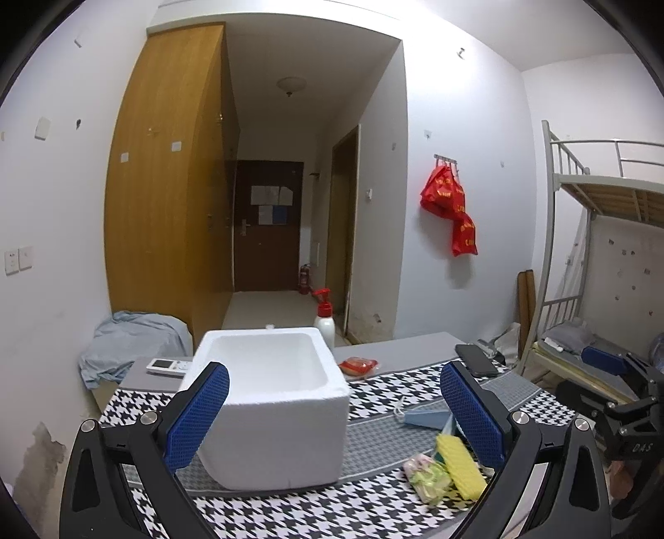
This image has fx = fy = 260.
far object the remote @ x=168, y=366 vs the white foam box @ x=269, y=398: The remote.
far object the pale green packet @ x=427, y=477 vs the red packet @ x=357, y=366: The red packet.
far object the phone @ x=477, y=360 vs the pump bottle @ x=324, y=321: The phone.
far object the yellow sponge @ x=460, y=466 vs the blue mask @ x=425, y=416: The blue mask.
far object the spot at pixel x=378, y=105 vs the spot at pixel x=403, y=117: The spot at pixel x=378, y=105.
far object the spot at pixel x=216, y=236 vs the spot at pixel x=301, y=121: The spot at pixel x=301, y=121.
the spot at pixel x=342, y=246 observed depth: 117 inches.
